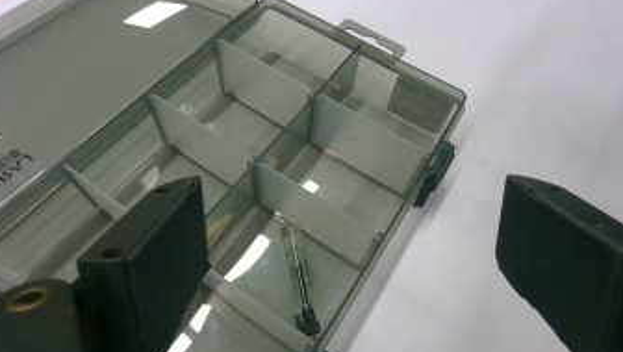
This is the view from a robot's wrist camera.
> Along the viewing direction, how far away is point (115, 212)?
~17.9 cm
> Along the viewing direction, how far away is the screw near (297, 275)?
~19.0 cm
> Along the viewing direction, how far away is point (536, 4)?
~31.1 cm
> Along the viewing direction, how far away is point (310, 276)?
~19.2 cm
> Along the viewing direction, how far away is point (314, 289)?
~18.9 cm
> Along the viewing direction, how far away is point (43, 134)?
~21.1 cm
